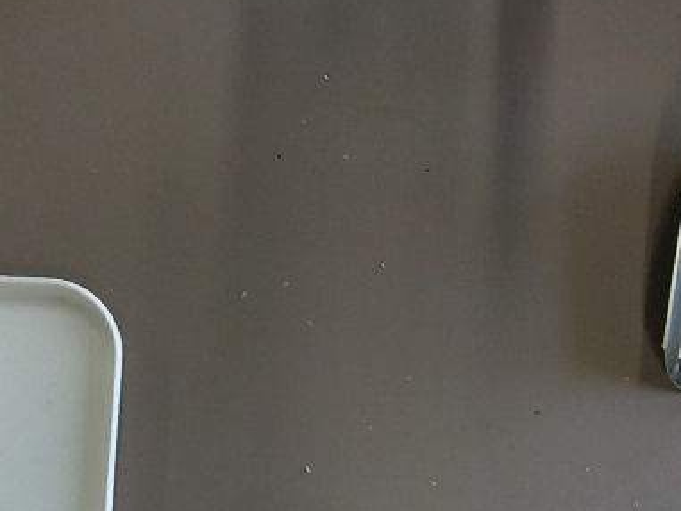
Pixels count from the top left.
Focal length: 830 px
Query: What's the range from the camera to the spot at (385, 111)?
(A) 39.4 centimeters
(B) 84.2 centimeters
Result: A
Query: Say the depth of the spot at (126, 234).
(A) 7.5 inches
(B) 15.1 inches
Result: B
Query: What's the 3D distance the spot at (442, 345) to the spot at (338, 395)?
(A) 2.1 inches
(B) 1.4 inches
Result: A
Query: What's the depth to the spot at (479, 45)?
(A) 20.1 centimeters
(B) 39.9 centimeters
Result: B
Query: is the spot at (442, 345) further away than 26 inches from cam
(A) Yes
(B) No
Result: B
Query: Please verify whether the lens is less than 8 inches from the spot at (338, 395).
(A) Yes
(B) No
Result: B
